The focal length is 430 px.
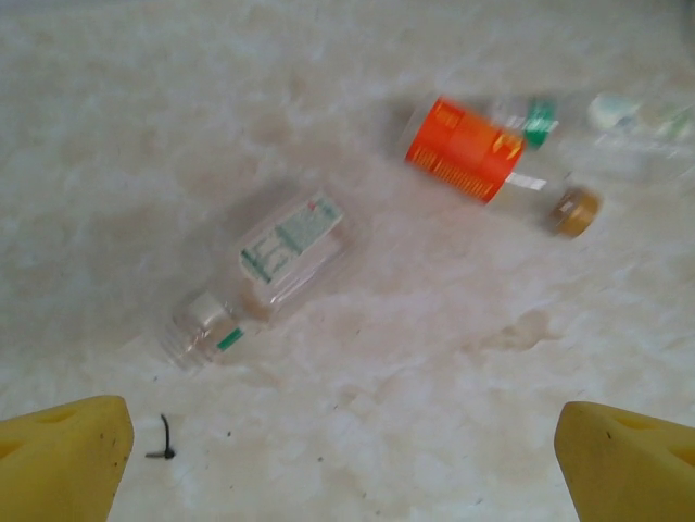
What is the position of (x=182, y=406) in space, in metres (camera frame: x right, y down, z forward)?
(-0.111, 0.100, 0.300)

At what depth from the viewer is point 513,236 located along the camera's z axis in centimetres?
35.5

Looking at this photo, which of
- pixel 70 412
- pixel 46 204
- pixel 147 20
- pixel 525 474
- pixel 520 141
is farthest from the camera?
pixel 147 20

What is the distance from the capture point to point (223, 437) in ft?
0.962

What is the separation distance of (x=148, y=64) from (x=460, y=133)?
1.007ft

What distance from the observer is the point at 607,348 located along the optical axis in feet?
1.059

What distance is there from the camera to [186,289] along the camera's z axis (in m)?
0.331

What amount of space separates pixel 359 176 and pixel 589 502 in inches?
12.42

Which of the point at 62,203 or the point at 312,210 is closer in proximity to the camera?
the point at 312,210

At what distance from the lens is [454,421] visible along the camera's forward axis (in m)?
0.301

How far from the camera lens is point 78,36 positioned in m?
0.421

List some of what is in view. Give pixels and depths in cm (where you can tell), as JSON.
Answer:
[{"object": "small black scrap", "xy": [168, 452], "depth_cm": 28.7}, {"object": "orange-labelled bottle", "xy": [472, 150], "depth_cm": 31.5}, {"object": "clear bottle", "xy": [266, 276]}]

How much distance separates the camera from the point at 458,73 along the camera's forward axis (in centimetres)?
41.8

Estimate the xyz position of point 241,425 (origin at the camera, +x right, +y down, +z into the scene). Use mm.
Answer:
(-69, 112, 296)

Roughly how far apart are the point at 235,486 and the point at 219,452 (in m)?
0.024

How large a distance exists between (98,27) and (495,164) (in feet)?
1.347

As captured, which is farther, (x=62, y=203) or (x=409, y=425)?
(x=62, y=203)

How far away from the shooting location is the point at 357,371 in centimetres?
31.2
